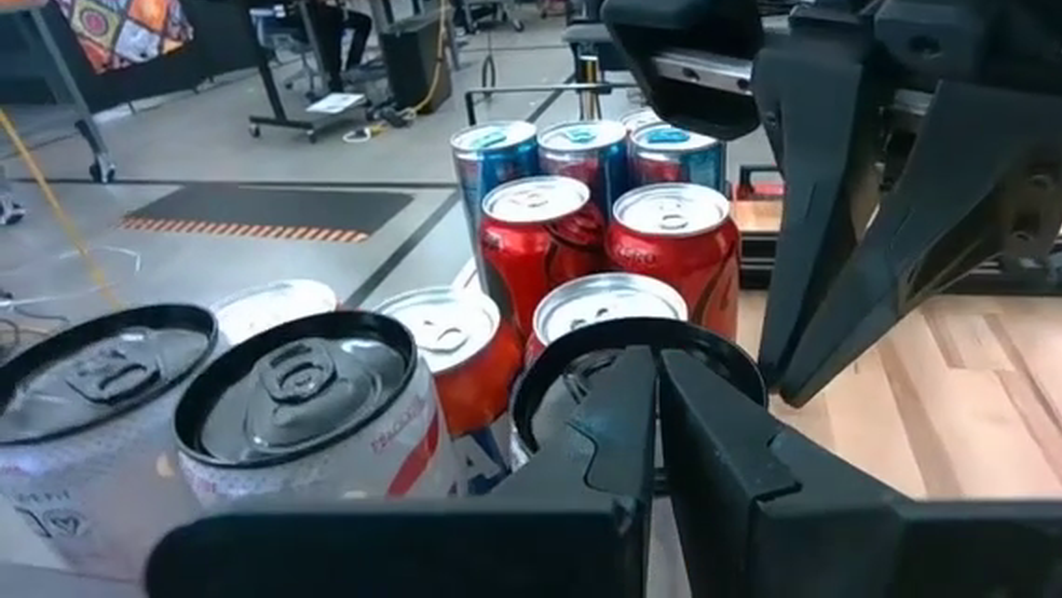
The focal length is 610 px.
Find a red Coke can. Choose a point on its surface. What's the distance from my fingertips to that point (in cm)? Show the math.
Where the fingertips would meet: at (657, 373), depth: about 11.0 cm
Red Coke can: at (541, 224), depth: about 28.4 cm
Forward = object depth - fingertip depth = 28.4 - 11.0 = 17.4 cm
Right of the fingertips: about -3.8 cm
Down from the fingertips: about -4.0 cm
Total distance = sqrt(forward^2 + right^2 + down^2) = sqrt(17.4^2 + (-3.8)^2 + (-4.0)^2) = 18.3 cm
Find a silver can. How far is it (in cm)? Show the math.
Pixel: (308, 418)
Opposite edges: (175, 412), (437, 402)
Size in pixels = sqrt((437 - 175)^2 + (412 - 402)^2) = 262 px
Real size: about 5.7 cm
Depth = focal length * real size / size in pixels = 610 * 5.7 / 262 = 13.3 cm
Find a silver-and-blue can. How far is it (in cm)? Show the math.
Pixel: (582, 148)
Opposite edges: (543, 172), (627, 167)
Size in pixels = sqrt((627 - 543)^2 + (172 - 167)^2) = 84 px
Real size: about 4.8 cm
Depth = focal length * real size / size in pixels = 610 * 4.8 / 84 = 34.9 cm
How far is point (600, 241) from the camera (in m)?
0.300
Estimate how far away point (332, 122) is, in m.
3.904
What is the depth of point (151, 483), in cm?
14.2
